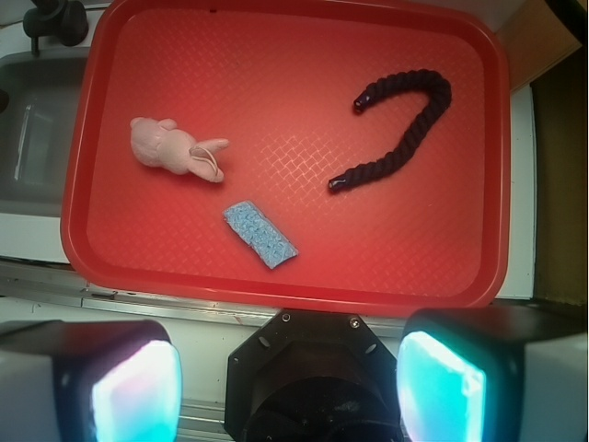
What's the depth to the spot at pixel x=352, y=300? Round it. 11 inches
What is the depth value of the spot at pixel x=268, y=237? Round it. 11 inches
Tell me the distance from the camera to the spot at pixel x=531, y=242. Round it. 12 inches
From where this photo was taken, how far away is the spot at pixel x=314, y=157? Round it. 12 inches
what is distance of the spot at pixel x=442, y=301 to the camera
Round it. 11 inches
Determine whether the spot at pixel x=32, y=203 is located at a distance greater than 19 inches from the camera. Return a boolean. False
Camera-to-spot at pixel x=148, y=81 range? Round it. 12 inches
